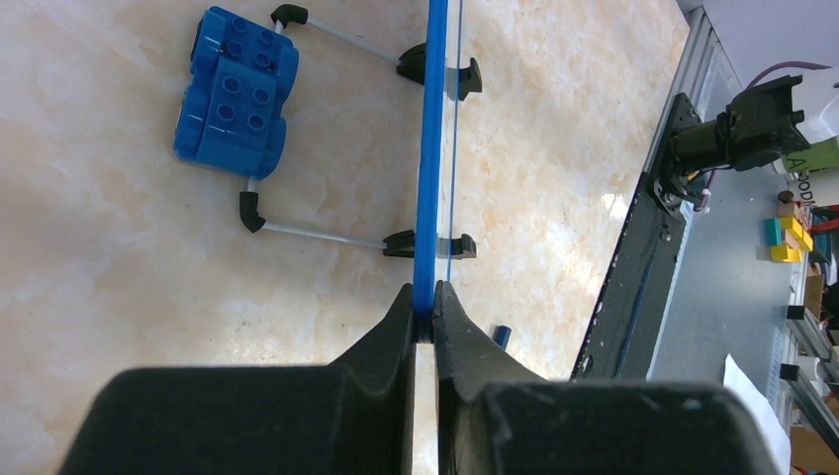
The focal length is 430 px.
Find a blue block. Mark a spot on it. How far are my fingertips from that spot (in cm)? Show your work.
Where the fingertips would meet: at (426, 293), depth ≈ 14.9 cm
Blue block: at (234, 94), depth ≈ 23.6 cm
Ahead = object depth - fingertip depth = 23.6 - 14.9 = 8.7 cm
Right of the fingertips ≈ -10.6 cm
Down from the fingertips ≈ -9.9 cm
Distance = √(ahead² + right² + down²) = √(8.7² + (-10.6)² + (-9.9)²) = 16.9 cm
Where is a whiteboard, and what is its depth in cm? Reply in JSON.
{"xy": [428, 148], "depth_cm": 12.4}
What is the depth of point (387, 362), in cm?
8.0
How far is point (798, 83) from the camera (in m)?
0.465
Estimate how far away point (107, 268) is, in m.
0.225
